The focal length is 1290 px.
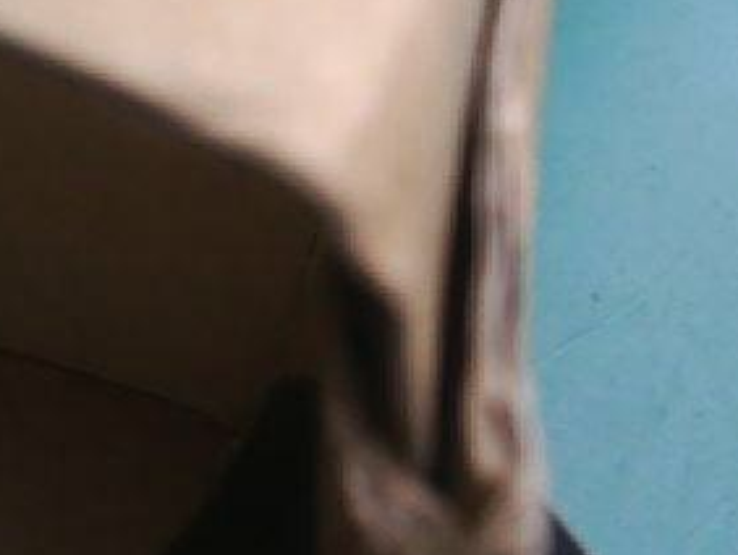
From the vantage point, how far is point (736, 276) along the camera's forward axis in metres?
0.28

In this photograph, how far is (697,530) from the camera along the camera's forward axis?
0.25m

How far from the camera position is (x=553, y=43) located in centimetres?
31.0

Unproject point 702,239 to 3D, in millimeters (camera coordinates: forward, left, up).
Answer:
(283, -72, 8)

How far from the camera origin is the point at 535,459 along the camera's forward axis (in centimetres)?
23.7

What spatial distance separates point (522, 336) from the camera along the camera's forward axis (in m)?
0.26

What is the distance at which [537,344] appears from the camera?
26.4 centimetres

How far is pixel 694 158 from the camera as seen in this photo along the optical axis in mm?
295

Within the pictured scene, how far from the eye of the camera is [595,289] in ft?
0.89

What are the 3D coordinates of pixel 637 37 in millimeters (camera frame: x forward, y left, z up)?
(314, -66, 59)

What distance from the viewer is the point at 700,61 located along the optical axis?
312mm
